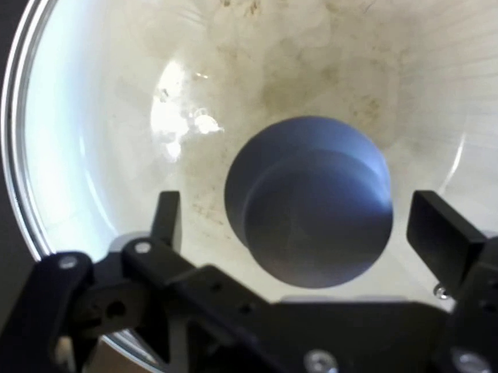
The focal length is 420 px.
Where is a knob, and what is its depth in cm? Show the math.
Position in the image: (310, 205)
Opposite edges: (299, 117), (317, 288)
Size in pixels = sqrt((317 - 299)**2 + (288 - 117)**2) = 172 px
True size ~ 6.4 cm
Depth = focal length * true size / size in pixels = 420 * 6.4 / 172 = 15.6 cm
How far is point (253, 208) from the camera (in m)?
0.15
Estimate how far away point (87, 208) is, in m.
0.26
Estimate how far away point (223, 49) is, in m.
0.25
